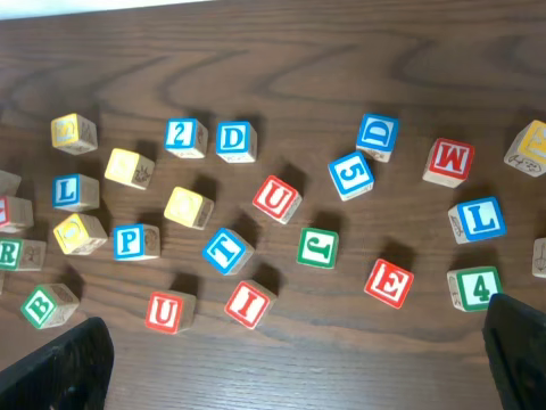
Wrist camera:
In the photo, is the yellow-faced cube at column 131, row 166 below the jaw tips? no
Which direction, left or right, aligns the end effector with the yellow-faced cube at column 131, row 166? left
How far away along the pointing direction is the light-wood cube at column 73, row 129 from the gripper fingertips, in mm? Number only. 294
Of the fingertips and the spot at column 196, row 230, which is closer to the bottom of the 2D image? the fingertips
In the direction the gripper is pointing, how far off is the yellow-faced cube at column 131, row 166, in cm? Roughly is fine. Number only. 26
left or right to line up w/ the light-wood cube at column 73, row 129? left
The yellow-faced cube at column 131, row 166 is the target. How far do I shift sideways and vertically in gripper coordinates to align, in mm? 148 left / 43 down
